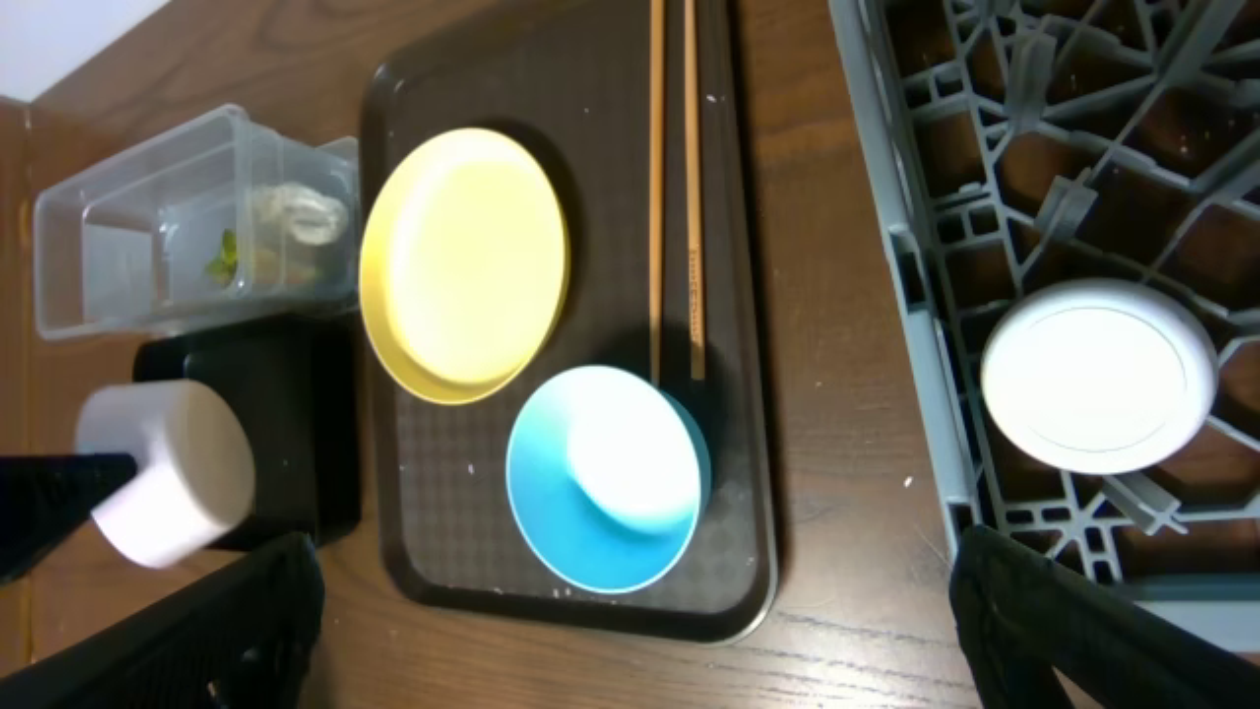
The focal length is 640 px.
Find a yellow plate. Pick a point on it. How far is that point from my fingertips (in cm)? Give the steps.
Where the fingertips would meet: pixel (622, 586), depth ~ 9.5 cm
Yellow plate: pixel (465, 243), depth ~ 44.6 cm
Ahead = object depth - fingertip depth = 44.6 - 9.5 = 35.1 cm
Right of the fingertips ~ -11.0 cm
Down from the fingertips ~ -11.0 cm
Distance = sqrt(ahead**2 + right**2 + down**2) = sqrt(35.1**2 + (-11.0)**2 + (-11.0)**2) = 38.4 cm
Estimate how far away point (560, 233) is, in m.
0.389
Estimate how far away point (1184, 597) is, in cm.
24.7
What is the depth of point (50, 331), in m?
0.547
